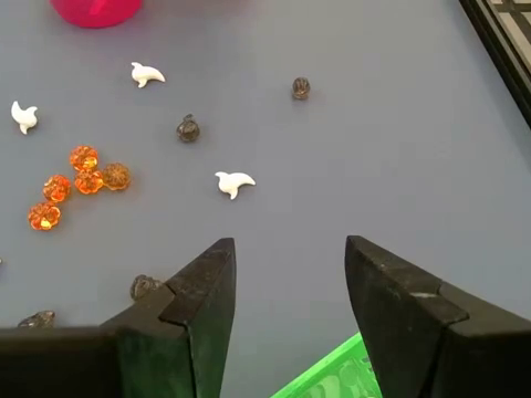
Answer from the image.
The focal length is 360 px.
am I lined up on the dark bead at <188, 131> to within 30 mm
no
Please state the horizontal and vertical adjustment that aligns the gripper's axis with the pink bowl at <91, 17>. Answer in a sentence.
Go 187 mm left and 105 mm up.
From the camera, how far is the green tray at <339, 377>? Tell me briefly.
228 mm, roughly.
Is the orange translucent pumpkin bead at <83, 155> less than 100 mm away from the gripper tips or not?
no
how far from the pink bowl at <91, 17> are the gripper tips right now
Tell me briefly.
approx 396 mm
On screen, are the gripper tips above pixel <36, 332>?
Yes.
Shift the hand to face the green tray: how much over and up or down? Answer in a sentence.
Correction is 43 mm right and 130 mm down.
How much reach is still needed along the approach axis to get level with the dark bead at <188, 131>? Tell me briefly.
234 mm from the fingertips.
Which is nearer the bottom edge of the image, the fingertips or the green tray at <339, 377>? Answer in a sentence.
The green tray at <339, 377> is closer to the bottom edge than the fingertips.
